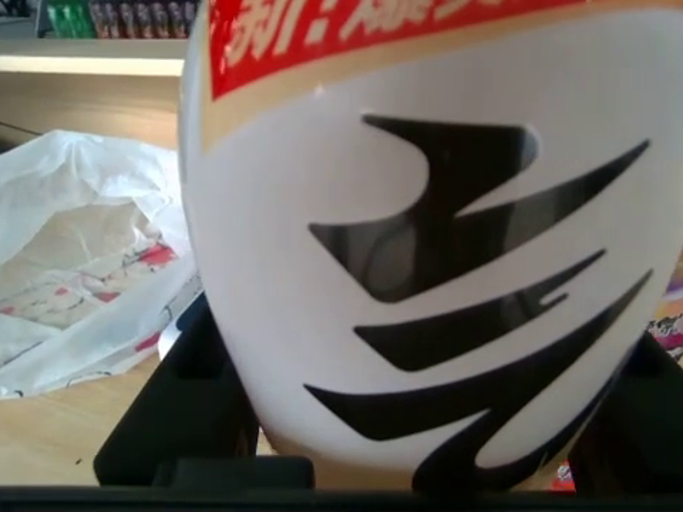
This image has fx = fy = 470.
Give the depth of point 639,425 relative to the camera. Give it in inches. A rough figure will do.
3 inches
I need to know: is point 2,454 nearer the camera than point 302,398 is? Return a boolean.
false
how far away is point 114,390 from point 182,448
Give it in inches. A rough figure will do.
13 inches
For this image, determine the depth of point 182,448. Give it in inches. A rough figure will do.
3 inches
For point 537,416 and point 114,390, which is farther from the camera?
point 114,390
